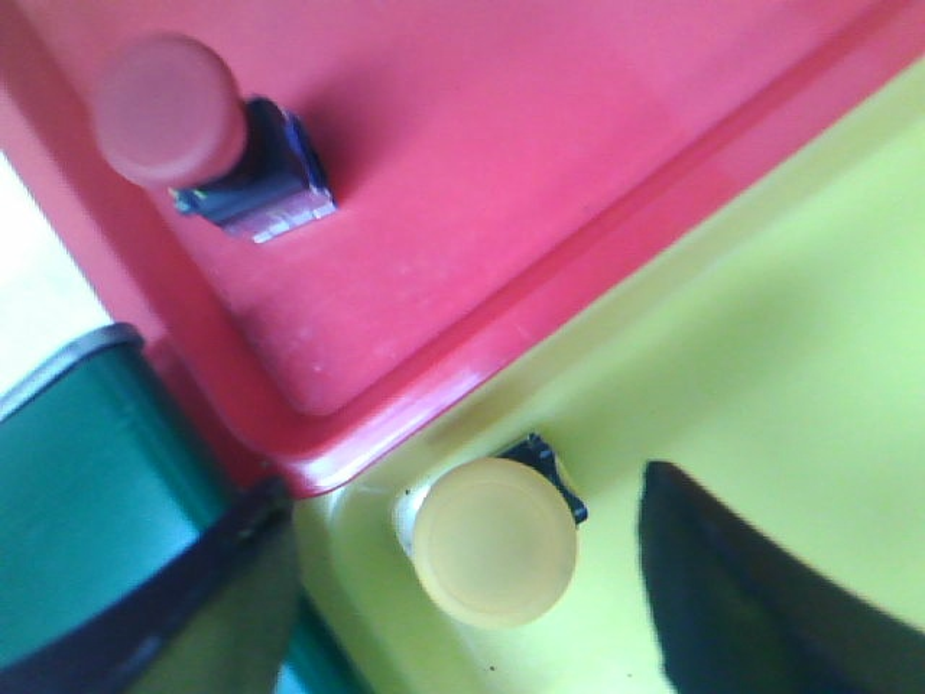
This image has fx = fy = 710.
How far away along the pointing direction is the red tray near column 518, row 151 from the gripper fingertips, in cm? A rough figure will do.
Ignoring sideways offset, the red tray near column 518, row 151 is ahead of the fingertips along the gripper's pointing direction by 15 cm.
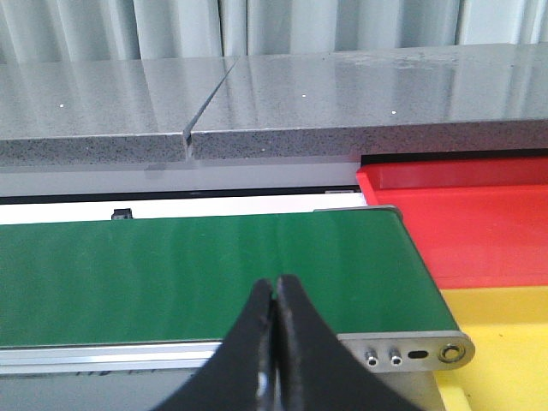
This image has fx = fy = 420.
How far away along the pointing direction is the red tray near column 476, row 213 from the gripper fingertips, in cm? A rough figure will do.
Ignoring sideways offset, the red tray near column 476, row 213 is ahead of the fingertips along the gripper's pointing direction by 36 cm.
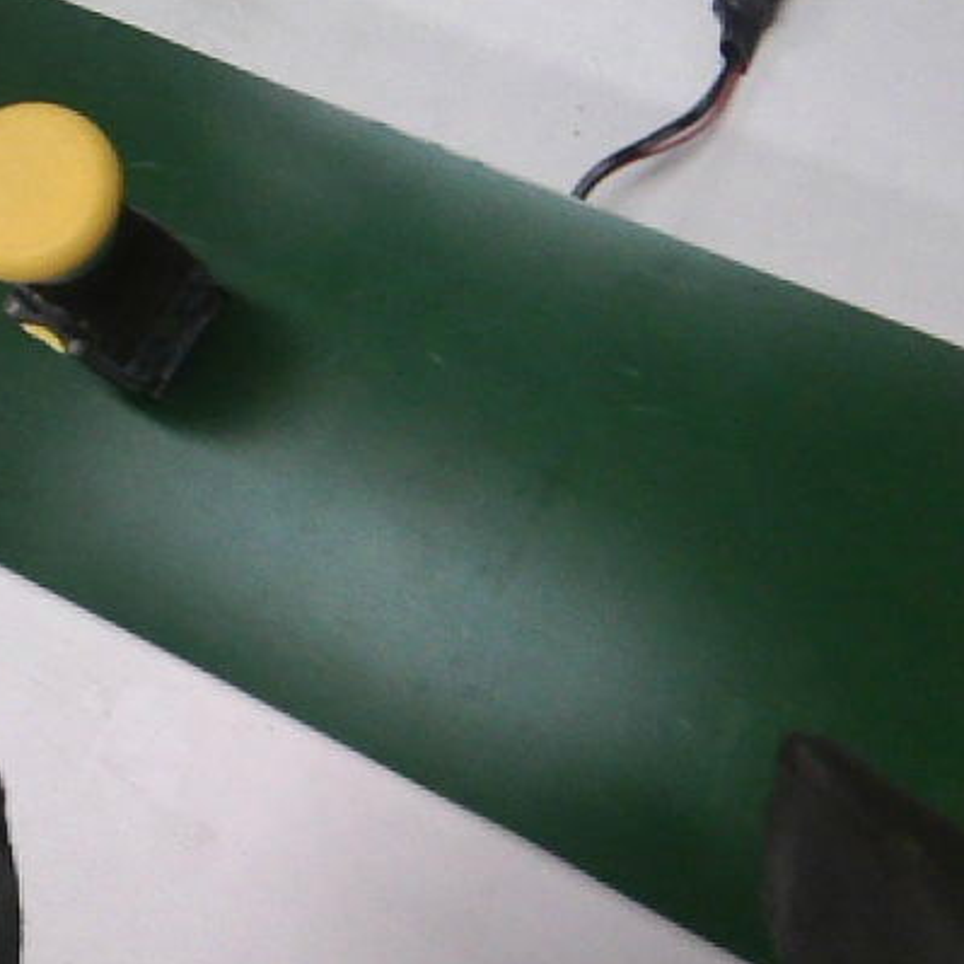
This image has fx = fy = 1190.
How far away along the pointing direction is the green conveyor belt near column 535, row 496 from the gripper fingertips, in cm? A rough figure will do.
Ignoring sideways offset, the green conveyor belt near column 535, row 496 is ahead of the fingertips along the gripper's pointing direction by 17 cm.
